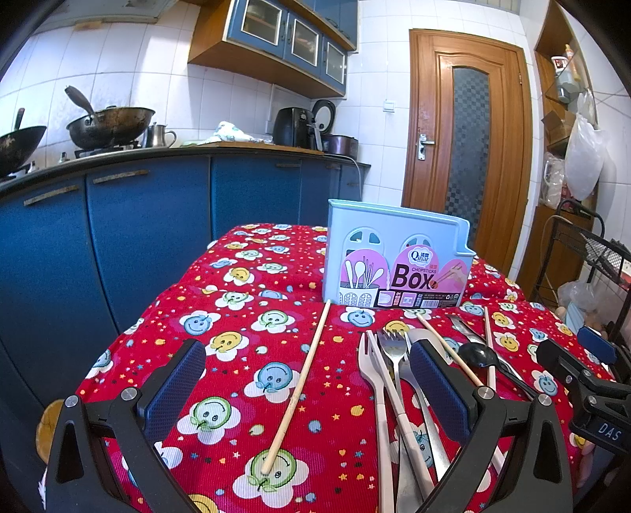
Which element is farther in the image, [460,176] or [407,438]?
[460,176]

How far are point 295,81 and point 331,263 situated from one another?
4.978 feet

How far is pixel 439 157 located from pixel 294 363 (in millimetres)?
1600

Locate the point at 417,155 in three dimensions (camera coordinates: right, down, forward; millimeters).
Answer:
(705, -749, 1356)

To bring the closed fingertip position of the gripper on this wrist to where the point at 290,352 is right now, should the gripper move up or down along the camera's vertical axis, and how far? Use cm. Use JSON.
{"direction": "down", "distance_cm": 3.2}

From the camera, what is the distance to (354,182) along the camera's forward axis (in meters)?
1.489

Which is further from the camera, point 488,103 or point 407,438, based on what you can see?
point 488,103

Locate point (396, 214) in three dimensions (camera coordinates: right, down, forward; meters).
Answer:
(0.088, -0.057, 0.232)

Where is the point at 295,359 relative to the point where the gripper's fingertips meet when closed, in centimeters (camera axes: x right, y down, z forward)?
(-1.1, 3.6, 5.5)

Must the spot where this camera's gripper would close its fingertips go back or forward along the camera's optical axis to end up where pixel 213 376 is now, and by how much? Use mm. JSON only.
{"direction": "forward", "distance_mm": 30}

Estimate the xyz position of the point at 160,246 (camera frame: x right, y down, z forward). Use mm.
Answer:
(-417, -66, 587)

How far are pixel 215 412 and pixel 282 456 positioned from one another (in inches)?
2.09

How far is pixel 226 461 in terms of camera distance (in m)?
0.101

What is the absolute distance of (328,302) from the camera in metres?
0.261

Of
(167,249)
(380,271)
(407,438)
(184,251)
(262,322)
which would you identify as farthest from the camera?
(184,251)

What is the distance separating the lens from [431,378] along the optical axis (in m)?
0.083

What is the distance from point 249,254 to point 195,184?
0.408 metres

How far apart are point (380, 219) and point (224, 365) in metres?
0.197

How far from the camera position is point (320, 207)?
124.7 cm

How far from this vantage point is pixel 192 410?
12.9cm

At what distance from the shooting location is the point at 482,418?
0.049 metres

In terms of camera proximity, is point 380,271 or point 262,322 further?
point 380,271

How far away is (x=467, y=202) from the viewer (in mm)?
1288

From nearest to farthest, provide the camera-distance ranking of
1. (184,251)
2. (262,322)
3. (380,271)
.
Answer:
(262,322) < (380,271) < (184,251)

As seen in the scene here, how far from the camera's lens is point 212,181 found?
67.1cm

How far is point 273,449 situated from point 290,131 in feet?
4.563

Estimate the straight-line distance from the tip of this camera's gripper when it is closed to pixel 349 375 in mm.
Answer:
71
